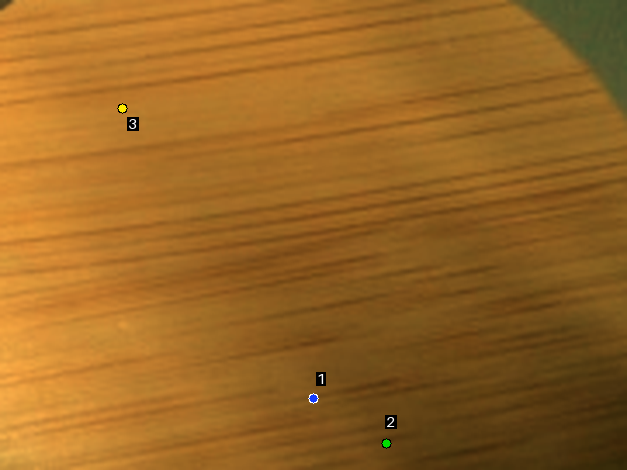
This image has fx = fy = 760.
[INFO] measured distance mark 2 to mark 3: 0.032 m.
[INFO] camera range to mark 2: 0.058 m.
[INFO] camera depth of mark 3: 0.055 m.
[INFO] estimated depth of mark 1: 0.057 m.
